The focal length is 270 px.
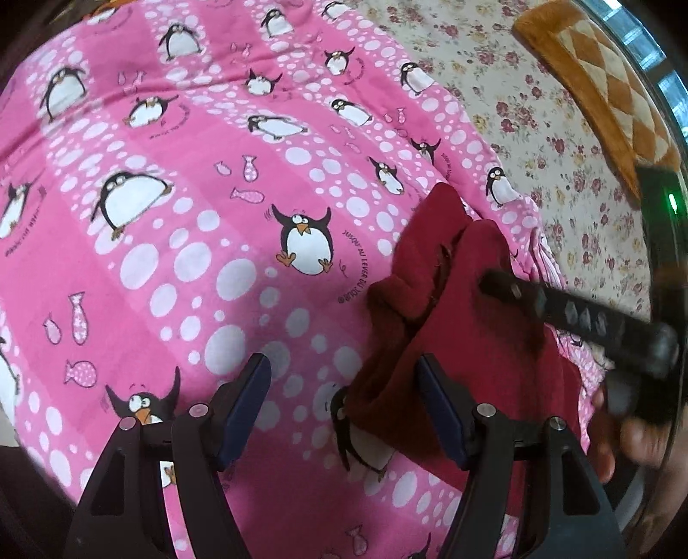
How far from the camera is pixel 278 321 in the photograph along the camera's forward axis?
0.13 m

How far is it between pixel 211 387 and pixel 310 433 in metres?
0.05

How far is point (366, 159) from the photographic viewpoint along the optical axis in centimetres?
23.8

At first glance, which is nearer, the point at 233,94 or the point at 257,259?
the point at 257,259

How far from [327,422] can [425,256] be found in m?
0.12

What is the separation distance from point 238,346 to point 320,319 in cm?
4.6

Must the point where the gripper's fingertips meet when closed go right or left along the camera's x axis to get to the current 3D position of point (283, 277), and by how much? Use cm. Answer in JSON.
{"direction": "left", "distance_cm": 3.2}

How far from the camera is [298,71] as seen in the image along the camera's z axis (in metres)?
0.24

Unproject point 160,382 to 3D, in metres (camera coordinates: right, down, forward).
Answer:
(-0.082, 0.041, 0.091)

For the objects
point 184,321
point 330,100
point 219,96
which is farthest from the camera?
point 330,100

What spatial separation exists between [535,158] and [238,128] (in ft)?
1.28

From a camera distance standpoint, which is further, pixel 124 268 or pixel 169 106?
pixel 169 106

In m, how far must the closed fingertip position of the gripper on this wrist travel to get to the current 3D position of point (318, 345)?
0.01

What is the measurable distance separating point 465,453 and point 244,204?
0.523 ft

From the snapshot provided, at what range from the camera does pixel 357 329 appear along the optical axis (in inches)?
5.82

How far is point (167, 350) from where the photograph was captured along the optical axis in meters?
0.10

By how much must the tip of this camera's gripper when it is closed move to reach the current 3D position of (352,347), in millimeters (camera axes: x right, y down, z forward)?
(5, -3, 11)

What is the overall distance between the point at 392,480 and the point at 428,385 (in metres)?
0.07

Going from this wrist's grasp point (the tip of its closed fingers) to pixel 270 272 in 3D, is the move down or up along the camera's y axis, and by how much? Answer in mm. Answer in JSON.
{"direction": "up", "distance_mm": 43}

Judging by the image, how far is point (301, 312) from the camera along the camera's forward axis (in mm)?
135

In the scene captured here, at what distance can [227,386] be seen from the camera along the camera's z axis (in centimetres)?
8.6

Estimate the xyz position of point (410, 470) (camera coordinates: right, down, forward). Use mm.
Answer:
(39, 108, 127)

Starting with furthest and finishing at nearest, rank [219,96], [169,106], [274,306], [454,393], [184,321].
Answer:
[219,96] > [169,106] > [274,306] > [184,321] > [454,393]

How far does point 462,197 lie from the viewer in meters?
0.31

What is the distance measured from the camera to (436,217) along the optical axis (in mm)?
196

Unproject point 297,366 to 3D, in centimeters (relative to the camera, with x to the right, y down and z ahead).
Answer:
(-2.3, 3.8, 12.3)

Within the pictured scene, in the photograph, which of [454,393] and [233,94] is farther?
[233,94]
